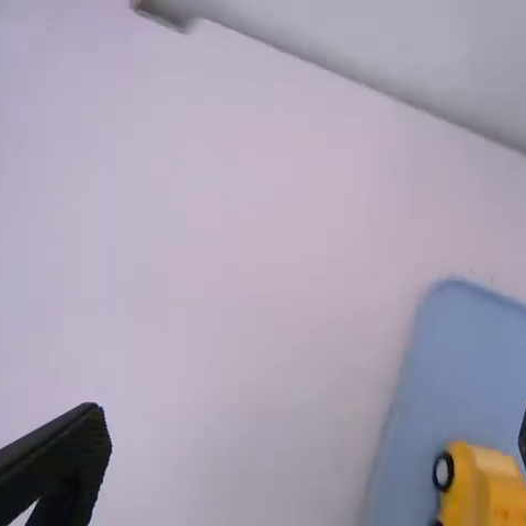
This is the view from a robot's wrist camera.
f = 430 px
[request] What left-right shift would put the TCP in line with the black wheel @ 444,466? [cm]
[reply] 10.0 centimetres right.
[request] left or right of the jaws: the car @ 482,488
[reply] Right.
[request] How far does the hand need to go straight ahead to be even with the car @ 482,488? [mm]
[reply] Approx. 126 millimetres.
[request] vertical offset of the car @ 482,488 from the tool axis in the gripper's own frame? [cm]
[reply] 18.9 centimetres down.
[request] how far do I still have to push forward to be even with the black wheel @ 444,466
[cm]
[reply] Approx. 15.7 centimetres.
